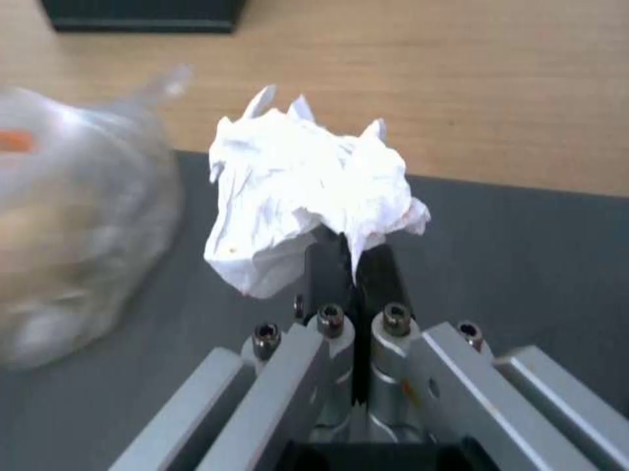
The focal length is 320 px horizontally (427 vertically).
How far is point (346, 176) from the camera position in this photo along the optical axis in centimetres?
12.9

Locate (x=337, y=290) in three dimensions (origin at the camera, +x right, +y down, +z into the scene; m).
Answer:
(0.007, 0.014, 0.106)

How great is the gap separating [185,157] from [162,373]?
132mm

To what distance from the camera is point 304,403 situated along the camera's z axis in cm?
7.3

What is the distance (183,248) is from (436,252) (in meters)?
0.163

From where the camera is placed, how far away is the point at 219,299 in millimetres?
188

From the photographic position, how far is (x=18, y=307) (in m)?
0.135

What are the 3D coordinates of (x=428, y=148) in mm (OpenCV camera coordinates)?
(90, -52, 256)

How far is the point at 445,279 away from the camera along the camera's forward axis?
0.636 feet

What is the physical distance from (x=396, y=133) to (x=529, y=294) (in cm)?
13.3

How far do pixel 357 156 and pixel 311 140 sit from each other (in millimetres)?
20

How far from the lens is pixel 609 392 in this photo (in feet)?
0.521

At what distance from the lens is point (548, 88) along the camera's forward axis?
30.1cm

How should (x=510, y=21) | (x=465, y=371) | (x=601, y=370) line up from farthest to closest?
1. (x=510, y=21)
2. (x=601, y=370)
3. (x=465, y=371)

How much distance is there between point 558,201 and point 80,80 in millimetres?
425

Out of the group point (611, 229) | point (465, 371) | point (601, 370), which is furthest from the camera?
point (611, 229)

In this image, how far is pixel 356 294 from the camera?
10.8cm

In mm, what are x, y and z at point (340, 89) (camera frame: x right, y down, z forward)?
(23, -102, 298)

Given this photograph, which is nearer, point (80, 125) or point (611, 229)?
point (80, 125)

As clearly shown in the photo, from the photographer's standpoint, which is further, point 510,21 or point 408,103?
point 510,21

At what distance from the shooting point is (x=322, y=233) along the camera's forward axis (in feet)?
0.424

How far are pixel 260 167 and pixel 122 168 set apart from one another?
7.6 cm

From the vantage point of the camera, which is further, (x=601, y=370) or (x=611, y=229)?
(x=611, y=229)
